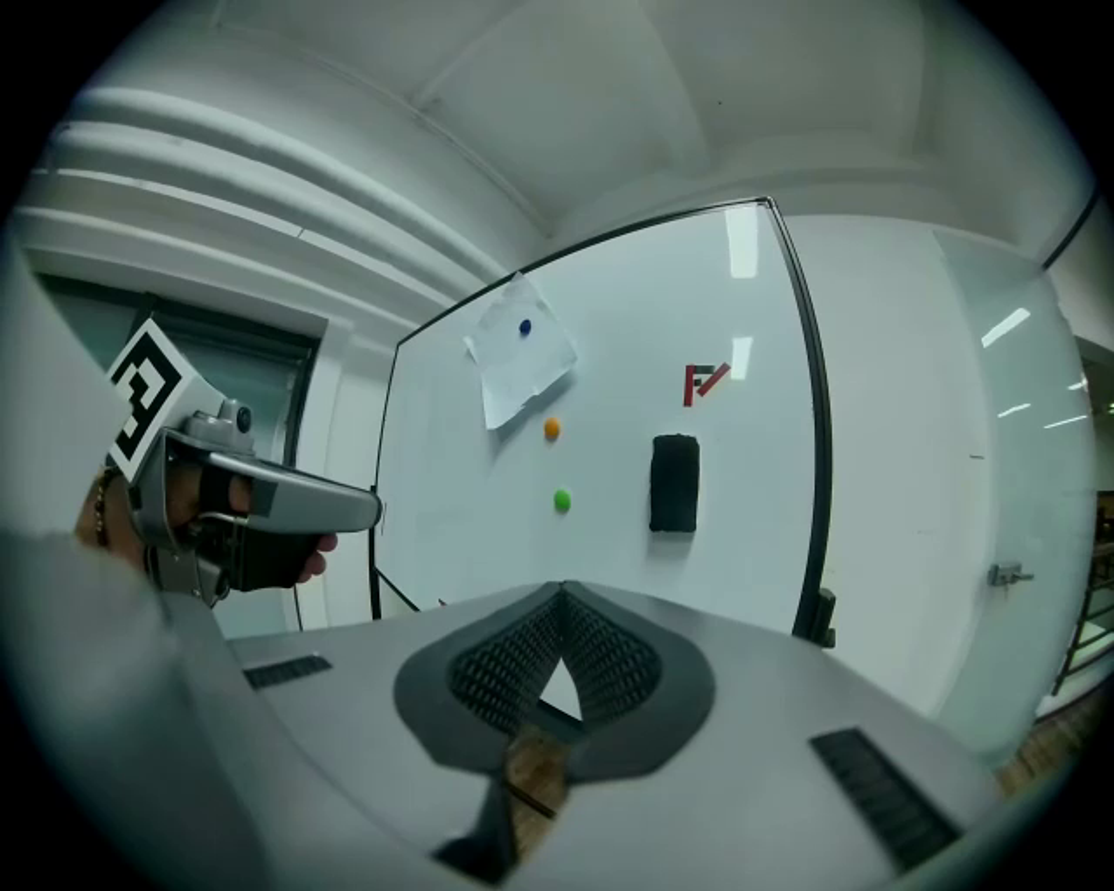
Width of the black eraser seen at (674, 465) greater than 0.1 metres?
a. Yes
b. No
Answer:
b.
